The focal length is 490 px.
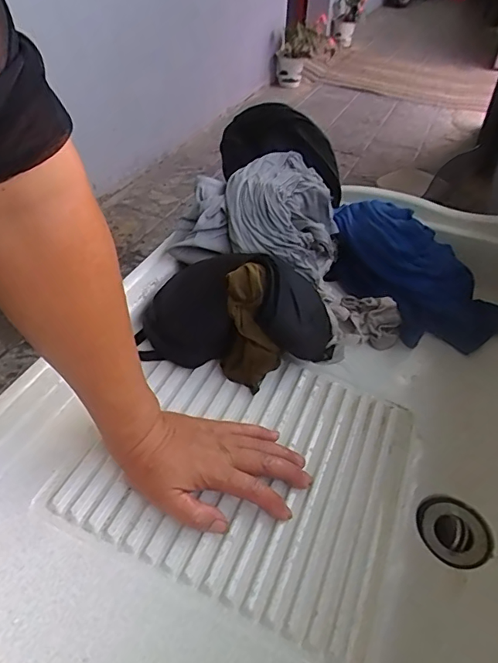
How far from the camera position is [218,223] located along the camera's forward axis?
568 mm

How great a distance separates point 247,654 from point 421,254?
1.546 feet

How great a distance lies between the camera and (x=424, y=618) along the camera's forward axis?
15.19 inches

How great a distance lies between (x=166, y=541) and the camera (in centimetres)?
38.6

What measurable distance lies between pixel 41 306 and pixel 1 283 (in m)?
0.03

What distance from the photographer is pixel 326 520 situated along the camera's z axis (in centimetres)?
42.8

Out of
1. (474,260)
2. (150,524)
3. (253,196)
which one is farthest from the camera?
(474,260)

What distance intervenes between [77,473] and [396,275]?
1.426 ft

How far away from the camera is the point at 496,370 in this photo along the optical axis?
57.7 centimetres

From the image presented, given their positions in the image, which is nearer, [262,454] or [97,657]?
[97,657]

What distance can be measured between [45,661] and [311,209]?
49.6 cm

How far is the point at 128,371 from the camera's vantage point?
369mm

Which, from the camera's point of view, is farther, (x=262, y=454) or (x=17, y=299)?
(x=262, y=454)

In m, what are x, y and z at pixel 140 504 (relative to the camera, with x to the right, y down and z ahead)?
(-0.090, 0.144, 0.401)

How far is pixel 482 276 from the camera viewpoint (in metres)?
0.68

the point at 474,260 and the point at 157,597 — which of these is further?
the point at 474,260

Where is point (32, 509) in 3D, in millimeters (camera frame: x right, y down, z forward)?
(-173, 142, 387)

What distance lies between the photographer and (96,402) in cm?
36.0

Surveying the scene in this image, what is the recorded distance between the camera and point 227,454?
1.374 feet

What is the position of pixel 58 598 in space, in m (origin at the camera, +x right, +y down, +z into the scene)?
(-0.137, 0.192, 0.348)

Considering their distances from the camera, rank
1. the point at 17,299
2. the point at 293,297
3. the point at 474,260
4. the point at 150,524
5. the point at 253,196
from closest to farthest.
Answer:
the point at 17,299
the point at 150,524
the point at 293,297
the point at 253,196
the point at 474,260

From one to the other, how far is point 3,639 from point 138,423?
0.543 ft

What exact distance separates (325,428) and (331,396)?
48mm
